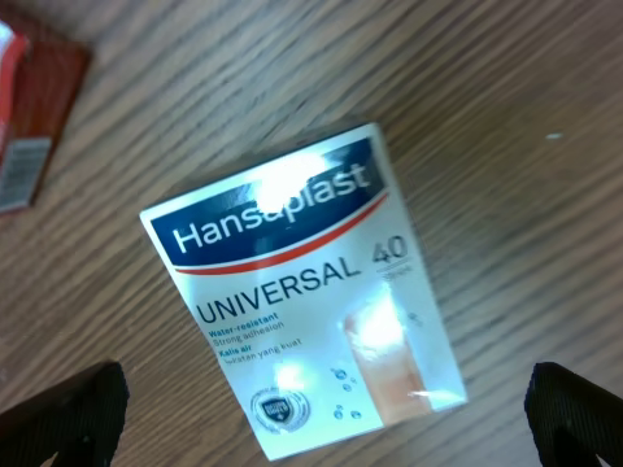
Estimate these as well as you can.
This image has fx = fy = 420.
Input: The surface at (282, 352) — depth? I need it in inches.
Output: The surface at (282, 352) sits about 5.7 in away.
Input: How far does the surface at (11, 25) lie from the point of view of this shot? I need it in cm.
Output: Maybe 12.8 cm.
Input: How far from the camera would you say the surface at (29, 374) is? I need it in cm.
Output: Maybe 20.4 cm.
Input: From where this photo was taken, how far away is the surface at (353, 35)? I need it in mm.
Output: The surface at (353, 35) sits about 149 mm away.
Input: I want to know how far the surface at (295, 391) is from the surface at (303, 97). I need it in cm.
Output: About 10.7 cm apart.
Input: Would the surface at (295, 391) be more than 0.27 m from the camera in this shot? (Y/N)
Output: N
